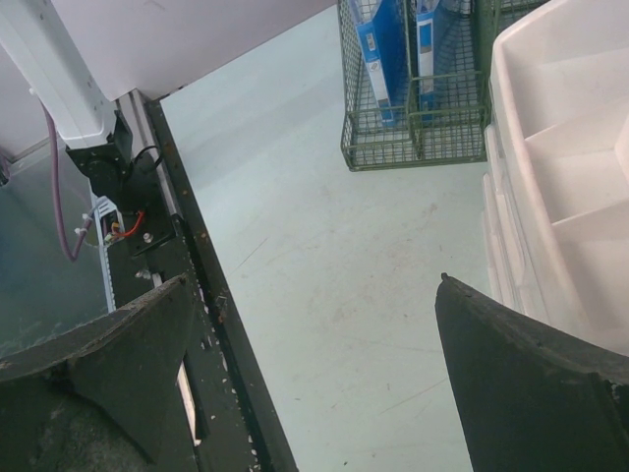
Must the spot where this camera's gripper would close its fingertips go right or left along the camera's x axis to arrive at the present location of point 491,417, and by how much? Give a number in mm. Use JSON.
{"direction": "right", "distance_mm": 43}

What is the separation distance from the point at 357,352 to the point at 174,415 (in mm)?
212

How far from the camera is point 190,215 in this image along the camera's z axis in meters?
0.622

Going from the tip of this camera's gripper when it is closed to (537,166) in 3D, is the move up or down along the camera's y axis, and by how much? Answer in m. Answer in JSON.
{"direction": "up", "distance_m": 0.059}

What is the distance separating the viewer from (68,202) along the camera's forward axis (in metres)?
0.716

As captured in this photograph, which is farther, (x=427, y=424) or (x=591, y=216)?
(x=427, y=424)

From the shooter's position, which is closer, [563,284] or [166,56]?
[563,284]

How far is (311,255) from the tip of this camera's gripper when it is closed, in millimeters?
376

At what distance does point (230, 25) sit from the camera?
0.828 metres

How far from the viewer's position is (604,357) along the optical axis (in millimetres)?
80

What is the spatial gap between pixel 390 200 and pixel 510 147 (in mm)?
272

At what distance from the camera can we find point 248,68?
77.5cm

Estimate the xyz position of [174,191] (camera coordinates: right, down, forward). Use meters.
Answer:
(-0.217, -0.069, 0.658)

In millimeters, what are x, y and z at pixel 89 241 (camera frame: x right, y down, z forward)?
(-344, 8, 648)

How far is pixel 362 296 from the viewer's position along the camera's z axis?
1.568 ft

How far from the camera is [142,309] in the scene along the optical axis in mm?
108

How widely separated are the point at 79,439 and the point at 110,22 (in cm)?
84.3

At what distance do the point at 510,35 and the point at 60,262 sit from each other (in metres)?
0.655

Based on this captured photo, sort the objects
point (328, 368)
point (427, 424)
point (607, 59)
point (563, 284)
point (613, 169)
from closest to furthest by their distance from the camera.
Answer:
point (563, 284) < point (613, 169) < point (607, 59) < point (427, 424) < point (328, 368)

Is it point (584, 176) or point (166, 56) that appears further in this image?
point (166, 56)

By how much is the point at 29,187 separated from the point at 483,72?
791 mm

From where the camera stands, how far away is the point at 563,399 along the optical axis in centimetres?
7.2

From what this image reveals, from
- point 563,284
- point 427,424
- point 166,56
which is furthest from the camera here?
point 166,56

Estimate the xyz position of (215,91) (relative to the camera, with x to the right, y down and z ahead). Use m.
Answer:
(-0.178, -0.260, 0.764)

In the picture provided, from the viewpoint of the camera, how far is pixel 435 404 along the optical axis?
398mm

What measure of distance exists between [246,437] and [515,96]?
0.390 m

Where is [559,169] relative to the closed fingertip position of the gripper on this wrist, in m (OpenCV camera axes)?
(0.148, -0.057, 0.102)
